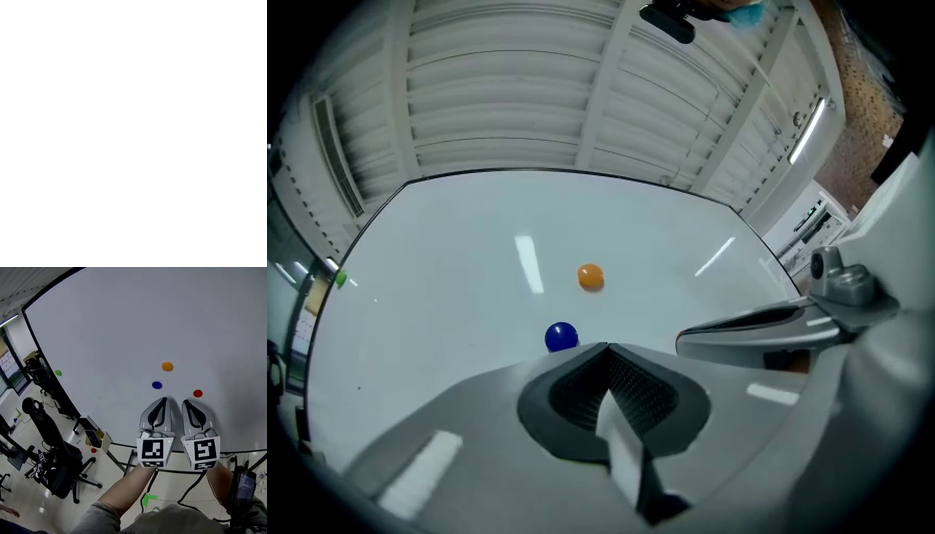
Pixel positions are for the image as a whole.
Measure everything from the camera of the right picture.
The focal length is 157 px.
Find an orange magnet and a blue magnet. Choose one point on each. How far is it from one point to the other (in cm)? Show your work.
Orange magnet: pixel (591, 276), depth: about 17.0 cm
Blue magnet: pixel (561, 336), depth: about 12.4 cm
Difference across the image: about 5.2 cm
Depth difference = 17.0 - 12.4 = 4.6 cm
Straight-line distance = sqrt(difference across the image^2 + depth difference^2) = sqrt(5.2^2 + 4.6^2) = 6.9 cm
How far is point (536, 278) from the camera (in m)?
0.165
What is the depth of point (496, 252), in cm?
17.2
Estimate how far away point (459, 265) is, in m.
0.149
